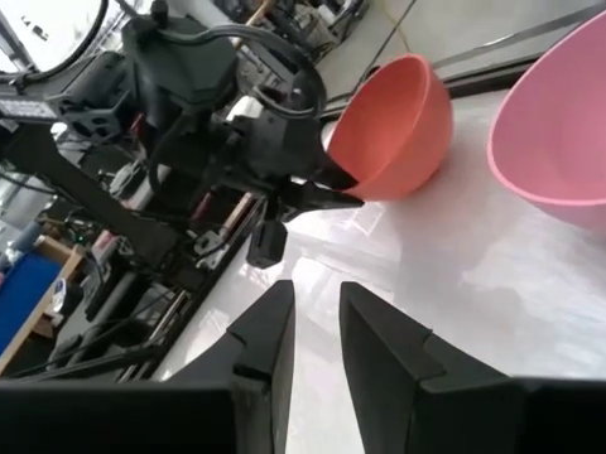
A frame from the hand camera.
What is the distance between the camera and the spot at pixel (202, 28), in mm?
The depth is 301 millimetres.
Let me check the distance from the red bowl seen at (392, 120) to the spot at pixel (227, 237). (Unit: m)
Somewhere around 0.408 metres.
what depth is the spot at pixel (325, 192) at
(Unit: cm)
I'd estimate 38.9 centimetres.
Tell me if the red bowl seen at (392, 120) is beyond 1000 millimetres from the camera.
Nope
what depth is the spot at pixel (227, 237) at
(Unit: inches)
Its depth is about 30.5 inches.
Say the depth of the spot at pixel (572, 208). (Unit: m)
0.198 metres from the camera.
